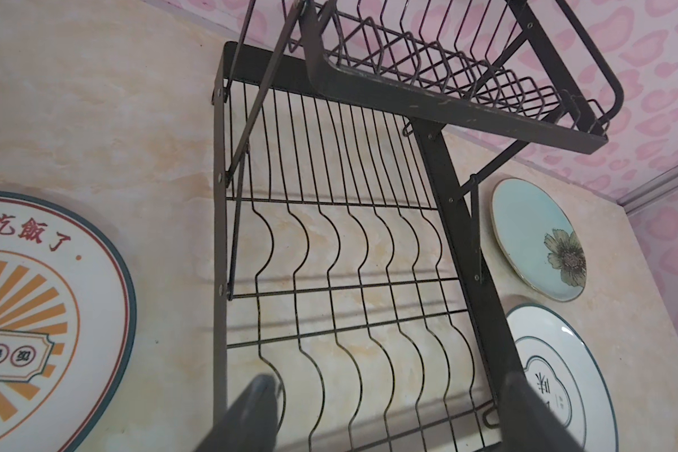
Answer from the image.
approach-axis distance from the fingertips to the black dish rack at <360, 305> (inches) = 9.4
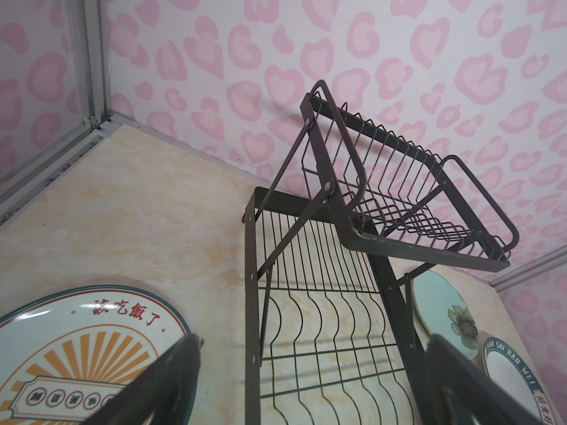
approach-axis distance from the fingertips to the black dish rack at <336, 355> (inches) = 6.9
